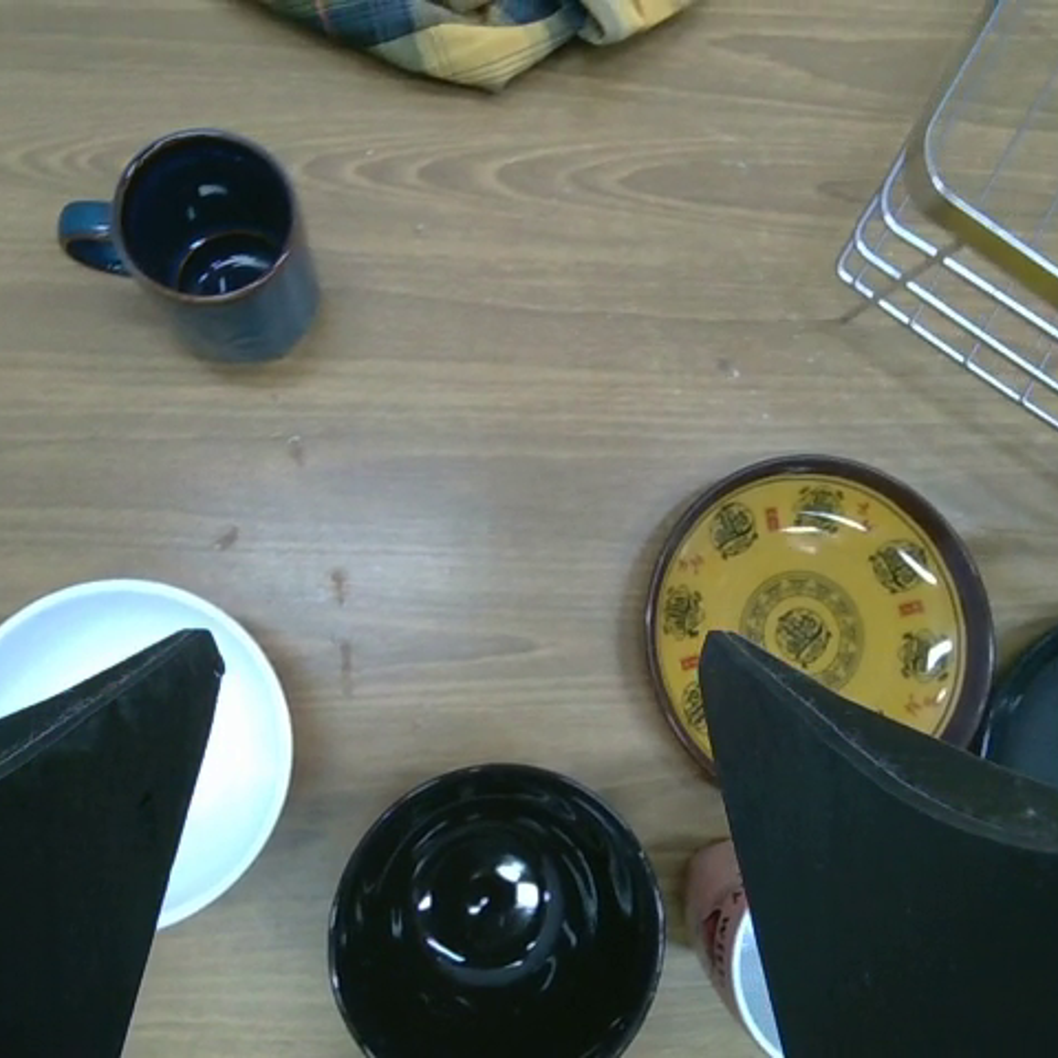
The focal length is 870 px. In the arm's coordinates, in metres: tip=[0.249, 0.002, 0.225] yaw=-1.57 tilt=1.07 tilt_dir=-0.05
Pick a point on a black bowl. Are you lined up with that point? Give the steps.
Black bowl: at (492, 909)
Spot straight below the gripper: (429, 682)
Gap right in the image ≈ 0.025 m
Gap up in the image ≈ -0.086 m
Image right, in the arm's axes = (cos(yaw), sin(yaw)) = (cos(-1.57), sin(-1.57)) = (0.001, -1.000)
Image up, in the arm's axes = (-sin(yaw), cos(yaw)) = (1.000, 0.001)
Move = gap right · image right + gap up · image up = 0.025 · (0.001, -1.000) + (-0.086) · (1.000, 0.001) = (-0.086, -0.025) m
Goal = tip + move = (0.249, 0.002) + (-0.086, -0.025) = (0.163, -0.023) m
Distance to move = √((-0.086)² + (-0.025)²) = 0.090 m
Lined up (within 0.02 m)? 0.090 ≥ 0.02, so no
